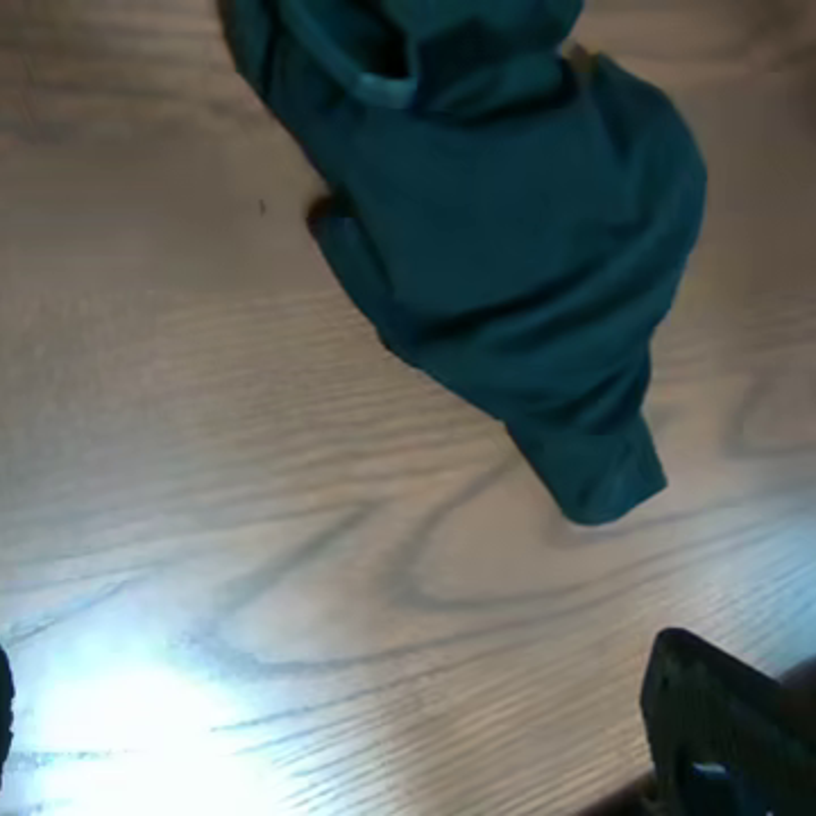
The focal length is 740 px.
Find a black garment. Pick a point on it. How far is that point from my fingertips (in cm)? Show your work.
Where the fingertips would meet: at (306, 669), depth ≈ 9.5 cm
Black garment: at (506, 225), depth ≈ 32.4 cm
Ahead = object depth - fingertip depth = 32.4 - 9.5 = 22.9 cm
Right of the fingertips ≈ 8.6 cm
Down from the fingertips ≈ -11.5 cm
Distance = sqrt(ahead^2 + right^2 + down^2) = sqrt(22.9^2 + 8.6^2 + (-11.5)^2) = 27.0 cm
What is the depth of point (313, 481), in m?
0.34
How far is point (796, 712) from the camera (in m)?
0.07
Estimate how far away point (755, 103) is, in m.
0.45
